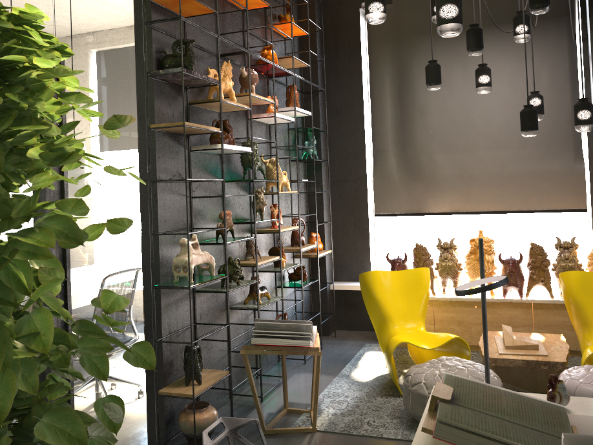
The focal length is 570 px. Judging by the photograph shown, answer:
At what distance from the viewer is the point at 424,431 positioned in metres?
1.66

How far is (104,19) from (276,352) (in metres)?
2.36

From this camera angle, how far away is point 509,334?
4.68 meters

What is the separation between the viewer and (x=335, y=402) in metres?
4.47

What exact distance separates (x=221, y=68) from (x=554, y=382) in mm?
3170

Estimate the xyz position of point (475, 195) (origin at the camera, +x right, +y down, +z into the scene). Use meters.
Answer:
(1.92, -0.29, 6.10)

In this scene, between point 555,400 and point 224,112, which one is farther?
point 224,112

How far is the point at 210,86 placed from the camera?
4166 millimetres

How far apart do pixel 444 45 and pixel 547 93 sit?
1190 mm

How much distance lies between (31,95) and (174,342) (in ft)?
9.30

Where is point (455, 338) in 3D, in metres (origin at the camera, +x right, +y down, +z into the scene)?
(1.24, 0.90, 4.55)

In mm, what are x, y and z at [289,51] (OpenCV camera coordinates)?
(-73, -1833, 5999)

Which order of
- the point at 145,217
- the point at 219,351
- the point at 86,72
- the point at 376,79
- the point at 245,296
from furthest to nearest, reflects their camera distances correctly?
the point at 376,79 → the point at 245,296 → the point at 219,351 → the point at 145,217 → the point at 86,72

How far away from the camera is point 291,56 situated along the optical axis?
5.34 metres

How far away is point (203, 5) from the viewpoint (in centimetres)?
376

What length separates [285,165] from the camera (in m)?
5.82

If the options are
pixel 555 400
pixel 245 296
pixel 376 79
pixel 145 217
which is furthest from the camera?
pixel 376 79

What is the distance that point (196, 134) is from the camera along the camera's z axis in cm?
404

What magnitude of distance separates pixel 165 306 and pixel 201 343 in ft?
1.83

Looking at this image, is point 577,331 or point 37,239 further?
point 577,331

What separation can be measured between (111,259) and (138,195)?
18.4 inches

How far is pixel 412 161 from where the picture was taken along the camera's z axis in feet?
20.6

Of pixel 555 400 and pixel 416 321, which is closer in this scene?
pixel 555 400
